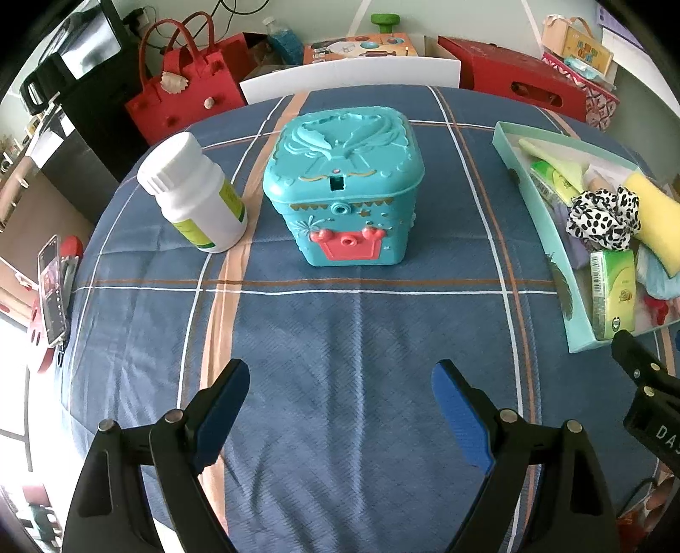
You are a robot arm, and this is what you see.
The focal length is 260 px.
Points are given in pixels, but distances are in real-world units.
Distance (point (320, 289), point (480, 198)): 153mm
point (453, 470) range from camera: 114mm
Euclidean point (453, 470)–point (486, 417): 80mm
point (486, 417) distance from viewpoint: 68mm
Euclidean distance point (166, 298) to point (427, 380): 220mm
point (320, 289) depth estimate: 178mm
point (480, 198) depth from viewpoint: 187mm
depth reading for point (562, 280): 136mm
